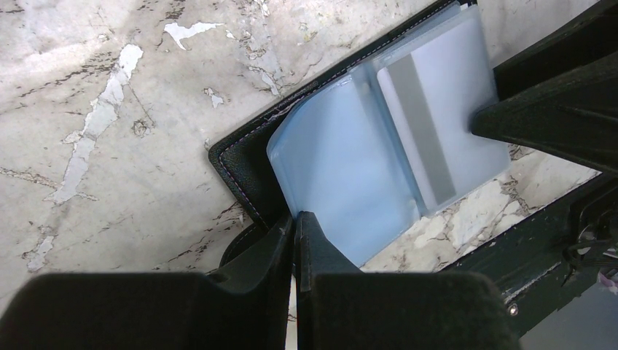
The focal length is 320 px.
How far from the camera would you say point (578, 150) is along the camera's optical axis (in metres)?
0.144

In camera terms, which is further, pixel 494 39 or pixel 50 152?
pixel 494 39

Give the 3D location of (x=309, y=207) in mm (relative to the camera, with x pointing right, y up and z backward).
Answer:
(-1, -13, -146)

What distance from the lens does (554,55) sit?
0.156 meters

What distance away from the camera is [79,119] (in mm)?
110

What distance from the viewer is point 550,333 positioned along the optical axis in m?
0.316

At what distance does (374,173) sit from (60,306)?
0.143 m

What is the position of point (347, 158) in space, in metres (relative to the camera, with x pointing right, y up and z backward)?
(0.017, 0.010, -0.151)

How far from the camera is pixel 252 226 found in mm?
149

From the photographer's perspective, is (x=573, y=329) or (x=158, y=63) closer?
(x=158, y=63)

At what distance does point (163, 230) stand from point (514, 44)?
0.224 meters

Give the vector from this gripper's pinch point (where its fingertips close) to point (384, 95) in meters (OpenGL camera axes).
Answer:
(0.042, 0.058, 0.000)

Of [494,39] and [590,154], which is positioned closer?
[590,154]

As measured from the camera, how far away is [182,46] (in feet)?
0.388

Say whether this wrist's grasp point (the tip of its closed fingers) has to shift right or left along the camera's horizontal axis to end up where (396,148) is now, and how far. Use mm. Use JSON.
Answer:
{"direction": "right", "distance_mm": 51}

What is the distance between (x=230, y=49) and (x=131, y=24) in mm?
35

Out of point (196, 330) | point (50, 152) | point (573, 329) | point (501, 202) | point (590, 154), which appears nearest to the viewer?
point (196, 330)

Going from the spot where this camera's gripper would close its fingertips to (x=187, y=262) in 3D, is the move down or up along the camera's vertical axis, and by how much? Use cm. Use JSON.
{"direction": "down", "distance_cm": 1.9}

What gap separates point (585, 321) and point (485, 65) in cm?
34.7

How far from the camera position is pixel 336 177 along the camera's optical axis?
5.90 inches

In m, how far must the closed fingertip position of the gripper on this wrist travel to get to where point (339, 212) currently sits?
0.022

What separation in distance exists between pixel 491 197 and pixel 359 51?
14.8 cm

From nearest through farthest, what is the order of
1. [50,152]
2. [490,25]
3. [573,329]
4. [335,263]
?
[335,263] → [50,152] → [490,25] → [573,329]

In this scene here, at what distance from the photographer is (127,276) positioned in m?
0.034

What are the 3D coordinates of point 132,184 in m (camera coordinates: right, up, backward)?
(-0.070, -0.002, -0.123)

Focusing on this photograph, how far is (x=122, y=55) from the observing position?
111mm

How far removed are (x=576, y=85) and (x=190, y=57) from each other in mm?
155
